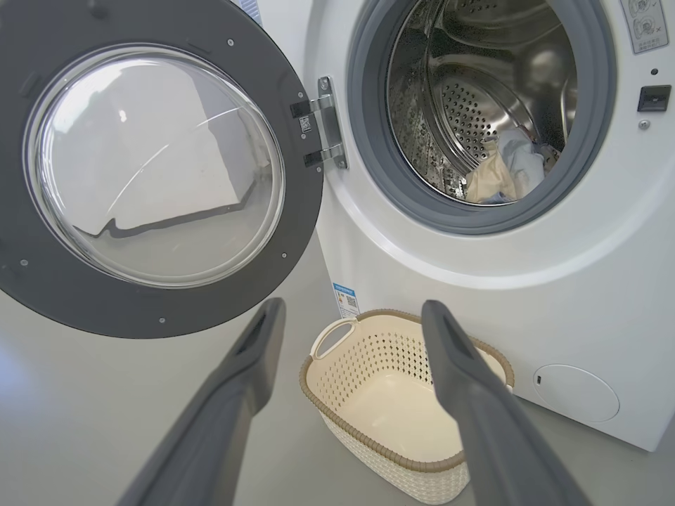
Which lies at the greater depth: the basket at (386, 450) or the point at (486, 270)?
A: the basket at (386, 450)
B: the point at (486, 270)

B

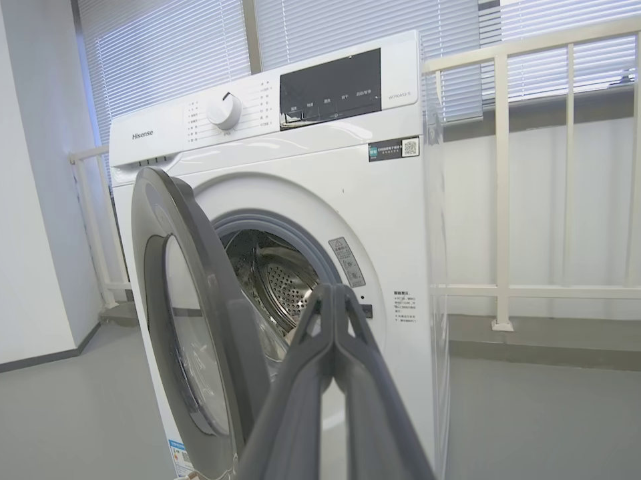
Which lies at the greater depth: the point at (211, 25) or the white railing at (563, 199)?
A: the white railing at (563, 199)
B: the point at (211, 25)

B

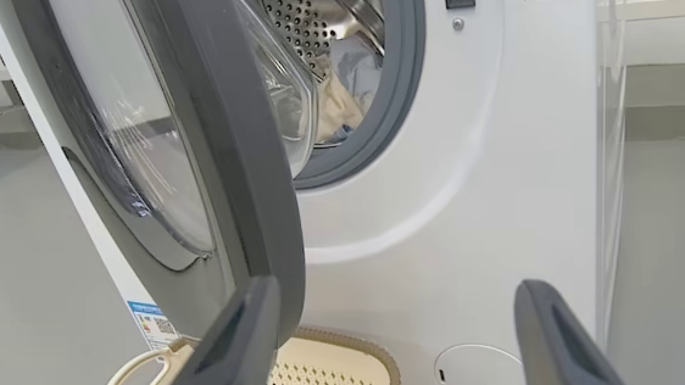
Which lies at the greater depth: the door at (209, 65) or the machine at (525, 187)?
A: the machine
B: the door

A

